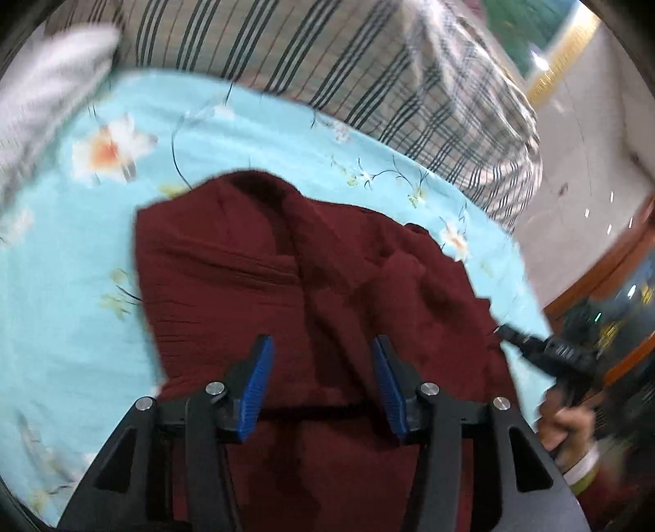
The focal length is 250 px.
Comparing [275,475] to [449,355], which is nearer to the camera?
[275,475]

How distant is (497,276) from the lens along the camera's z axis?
1.660 ft

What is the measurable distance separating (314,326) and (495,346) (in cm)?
30.7

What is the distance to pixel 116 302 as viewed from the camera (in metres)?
0.13

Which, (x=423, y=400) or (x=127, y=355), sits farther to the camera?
(x=127, y=355)

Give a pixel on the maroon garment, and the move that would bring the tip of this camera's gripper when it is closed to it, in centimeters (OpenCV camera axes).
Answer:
(310,278), offset (-0.8, -3.2, 5.8)

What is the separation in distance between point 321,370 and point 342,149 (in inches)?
13.70

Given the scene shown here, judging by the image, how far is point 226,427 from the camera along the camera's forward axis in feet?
0.20

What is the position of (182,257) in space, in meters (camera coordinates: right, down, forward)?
(-0.096, -0.013, 0.155)

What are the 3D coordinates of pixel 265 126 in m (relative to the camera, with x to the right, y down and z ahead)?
(-0.079, -0.209, 0.304)

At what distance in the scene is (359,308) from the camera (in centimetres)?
17.8

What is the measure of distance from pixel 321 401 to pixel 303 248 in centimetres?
11.5

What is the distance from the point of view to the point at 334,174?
13.34 inches

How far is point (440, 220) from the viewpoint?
1.527ft

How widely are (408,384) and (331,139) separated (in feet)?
1.26

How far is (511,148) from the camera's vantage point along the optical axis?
1.713ft

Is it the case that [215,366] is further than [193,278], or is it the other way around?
[193,278]

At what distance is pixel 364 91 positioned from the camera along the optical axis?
341 millimetres

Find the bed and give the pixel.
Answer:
(66, 262)
